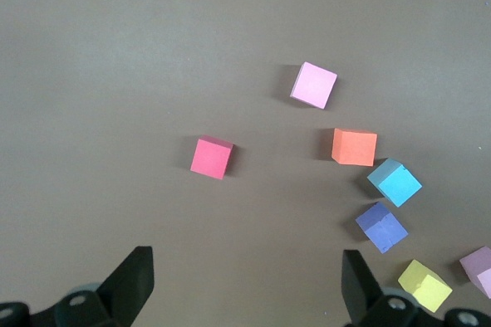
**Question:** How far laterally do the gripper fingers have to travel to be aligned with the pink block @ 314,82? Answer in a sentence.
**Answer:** My estimate is 88 mm to the right.

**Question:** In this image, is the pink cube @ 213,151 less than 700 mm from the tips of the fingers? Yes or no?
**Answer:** yes

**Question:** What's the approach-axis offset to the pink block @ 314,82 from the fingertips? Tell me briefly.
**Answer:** The pink block @ 314,82: 402 mm.

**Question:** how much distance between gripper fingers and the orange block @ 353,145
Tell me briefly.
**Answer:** approx 442 mm

